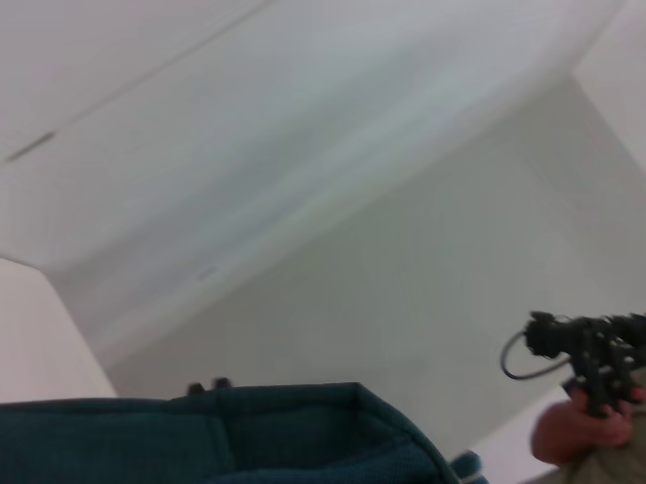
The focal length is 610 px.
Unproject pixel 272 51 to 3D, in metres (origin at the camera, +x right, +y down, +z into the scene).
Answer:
(-0.043, -0.186, 0.594)

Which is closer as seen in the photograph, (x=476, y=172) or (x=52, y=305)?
(x=52, y=305)

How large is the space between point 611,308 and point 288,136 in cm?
119.4

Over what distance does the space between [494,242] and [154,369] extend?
0.93m

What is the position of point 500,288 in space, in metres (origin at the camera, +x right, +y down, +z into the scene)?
(0.480, 0.115, 1.613)

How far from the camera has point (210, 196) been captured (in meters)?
0.85

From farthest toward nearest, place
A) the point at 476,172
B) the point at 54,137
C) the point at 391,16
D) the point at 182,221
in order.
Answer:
the point at 476,172 > the point at 182,221 > the point at 391,16 > the point at 54,137

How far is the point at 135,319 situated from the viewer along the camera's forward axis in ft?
4.03

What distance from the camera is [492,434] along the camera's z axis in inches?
62.94

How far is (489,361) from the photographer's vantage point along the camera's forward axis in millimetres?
1602

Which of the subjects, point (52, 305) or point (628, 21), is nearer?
point (52, 305)

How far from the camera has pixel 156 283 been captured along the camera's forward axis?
108.9 centimetres

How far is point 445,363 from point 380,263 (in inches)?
12.16

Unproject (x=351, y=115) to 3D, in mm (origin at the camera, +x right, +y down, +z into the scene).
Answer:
(51, -187, 885)

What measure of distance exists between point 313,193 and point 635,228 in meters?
0.98

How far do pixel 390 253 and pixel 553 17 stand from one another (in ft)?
2.37

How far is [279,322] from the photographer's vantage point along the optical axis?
156.6 centimetres

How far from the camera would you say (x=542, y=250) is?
1.62 meters

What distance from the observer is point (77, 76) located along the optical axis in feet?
1.52

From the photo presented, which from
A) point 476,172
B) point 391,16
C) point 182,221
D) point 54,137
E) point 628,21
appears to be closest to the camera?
point 54,137

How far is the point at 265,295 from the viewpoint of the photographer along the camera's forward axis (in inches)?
61.63

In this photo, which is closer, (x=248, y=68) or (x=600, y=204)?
(x=248, y=68)

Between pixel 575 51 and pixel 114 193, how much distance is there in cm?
115.0
